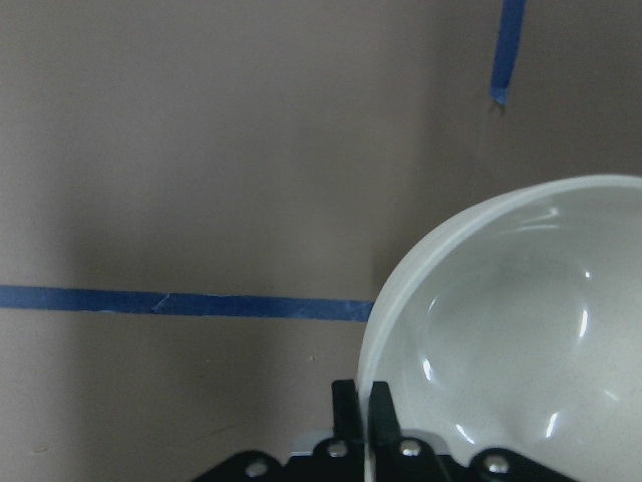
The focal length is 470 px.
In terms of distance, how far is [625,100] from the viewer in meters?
0.208

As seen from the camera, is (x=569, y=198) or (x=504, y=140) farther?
(x=504, y=140)

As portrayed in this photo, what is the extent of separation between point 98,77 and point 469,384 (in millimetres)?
202

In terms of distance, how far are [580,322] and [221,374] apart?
163 mm

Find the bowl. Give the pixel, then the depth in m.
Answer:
(522, 331), 0.208 m

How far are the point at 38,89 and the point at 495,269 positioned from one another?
7.82 inches

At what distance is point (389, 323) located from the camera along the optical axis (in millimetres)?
154

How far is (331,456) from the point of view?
0.110 m

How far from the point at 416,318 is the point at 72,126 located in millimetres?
161

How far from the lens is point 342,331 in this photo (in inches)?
8.49

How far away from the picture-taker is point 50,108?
0.596 feet

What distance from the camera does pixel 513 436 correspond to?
0.212 metres

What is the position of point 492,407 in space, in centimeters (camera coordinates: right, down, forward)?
(7.7, 7.5, 21.2)

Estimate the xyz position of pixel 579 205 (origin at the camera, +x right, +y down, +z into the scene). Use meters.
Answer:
(0.096, -0.014, 0.175)

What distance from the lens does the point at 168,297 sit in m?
0.202

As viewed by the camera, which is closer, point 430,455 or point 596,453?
point 430,455

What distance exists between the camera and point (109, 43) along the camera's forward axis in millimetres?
179

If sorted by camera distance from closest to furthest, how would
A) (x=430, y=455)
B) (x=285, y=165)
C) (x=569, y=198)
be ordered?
(x=430, y=455) → (x=569, y=198) → (x=285, y=165)
